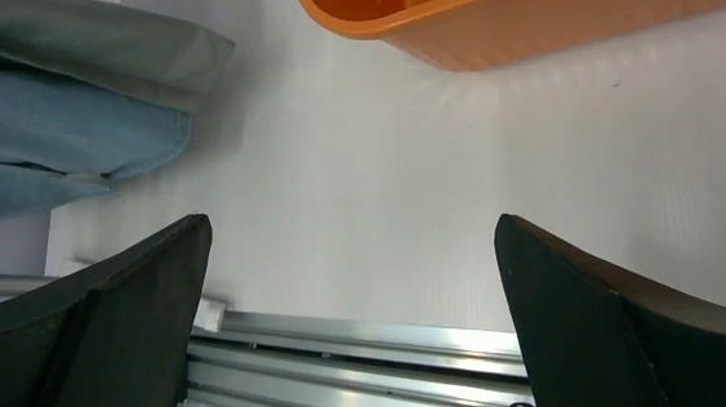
[INFO] TCP lateral offset to the denim at pixel x=40, y=141 (centimetres; count right as positive): -28.2
[INFO] forward gap from the fingertips along the gripper's axis to the denim at pixel x=40, y=141 (centimetres): 22.0
